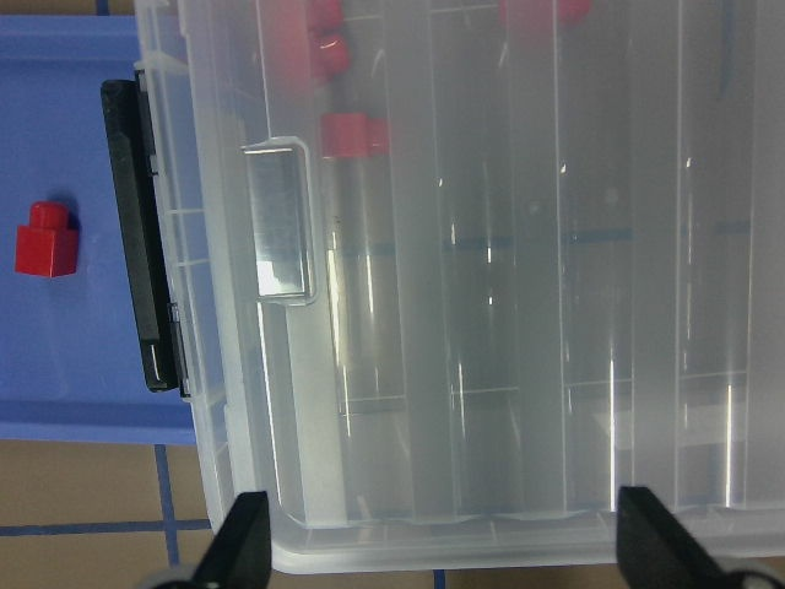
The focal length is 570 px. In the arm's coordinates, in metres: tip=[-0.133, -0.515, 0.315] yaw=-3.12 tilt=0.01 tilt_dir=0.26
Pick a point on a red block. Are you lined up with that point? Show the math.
Red block: at (47, 244)
Spot straight below the gripper: (418, 322)
Gap right in the picture ~ -0.289 m
Gap up in the picture ~ 0.070 m
Picture right, in the arm's axes = (cos(yaw), sin(yaw)) = (cos(-3.12), sin(-3.12)) = (-1.000, -0.022)
Picture up, in the arm's axes = (-sin(yaw), cos(yaw)) = (0.022, -1.000)
Move = gap right * picture right + gap up * picture up = -0.289 * (-1.000, -0.022) + 0.070 * (0.022, -1.000) = (0.291, -0.064) m
Target = tip + move = (-0.133, -0.515) + (0.291, -0.064) = (0.158, -0.579) m
Distance to move = sqrt(0.291**2 + (-0.064)**2) = 0.298 m
Lined up (within 0.02 m)? 0.298 >= 0.02, so no
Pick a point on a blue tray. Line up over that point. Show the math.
Blue tray: at (71, 383)
Spot straight below the gripper: (418, 322)
Gap right in the picture ~ -0.298 m
Gap up in the picture ~ -0.050 m
Picture right, in the arm's axes = (cos(yaw), sin(yaw)) = (cos(-3.12), sin(-3.12)) = (-1.000, -0.022)
Picture up, in the arm's axes = (-sin(yaw), cos(yaw)) = (0.022, -1.000)
Move = gap right * picture right + gap up * picture up = -0.298 * (-1.000, -0.022) + (-0.050) * (0.022, -1.000) = (0.297, 0.057) m
Target = tip + move = (-0.133, -0.515) + (0.297, 0.057) = (0.164, -0.458) m
Distance to move = sqrt(0.297**2 + 0.057**2) = 0.302 m
Lined up already (within 0.02 m)? 0.302 >= 0.02, so no
